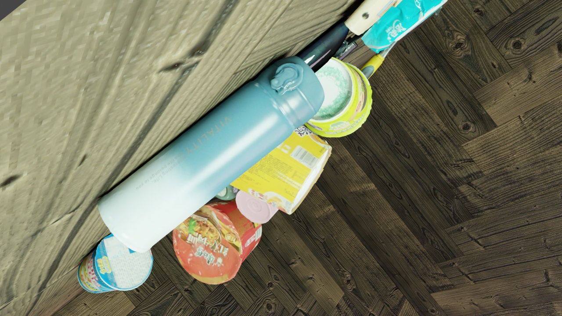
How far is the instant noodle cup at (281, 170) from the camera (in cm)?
55.4
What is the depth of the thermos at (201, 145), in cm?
36.5
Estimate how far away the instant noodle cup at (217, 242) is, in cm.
71.5
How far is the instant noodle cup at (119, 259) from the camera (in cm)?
68.7
